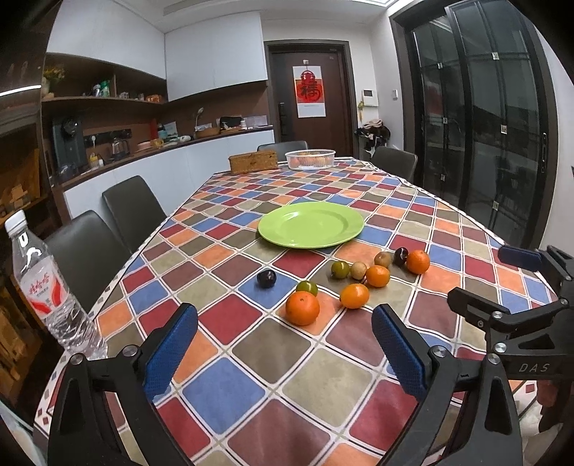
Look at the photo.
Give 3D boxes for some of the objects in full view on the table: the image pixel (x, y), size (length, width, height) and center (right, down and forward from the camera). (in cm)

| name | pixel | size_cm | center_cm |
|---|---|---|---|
| small orange fruit | [302, 308] | [3.5, 3.3, 3.3] | [1.8, 9.1, 24.2] |
| small orange fruit | [354, 296] | [3.4, 2.1, 2.7] | [8.4, 8.2, 25.3] |

